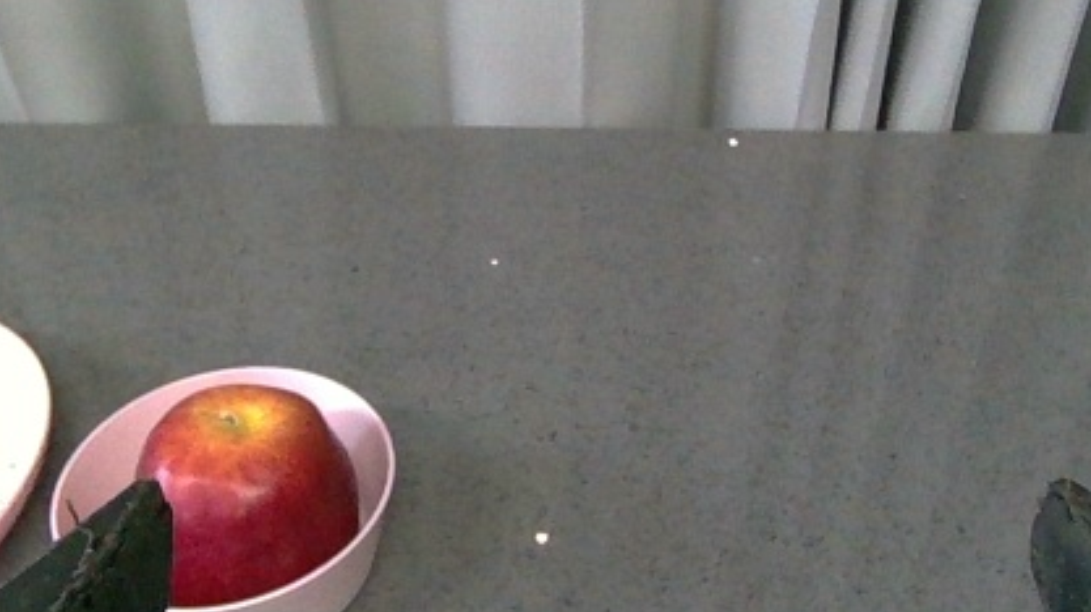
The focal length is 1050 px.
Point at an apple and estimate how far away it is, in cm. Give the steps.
Location: (249, 466)
Edge pixels: (221, 386), (275, 586)
Size in pixels = sqrt((275 - 221)**2 + (586 - 386)**2) = 207 px
Actual size ~ 7.2 cm
Distance = focal length * actual size / size in pixels = 1050 * 7.2 / 207 = 36.5 cm
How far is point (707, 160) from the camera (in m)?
0.701
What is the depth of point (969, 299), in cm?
54.7
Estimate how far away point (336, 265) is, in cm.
57.7
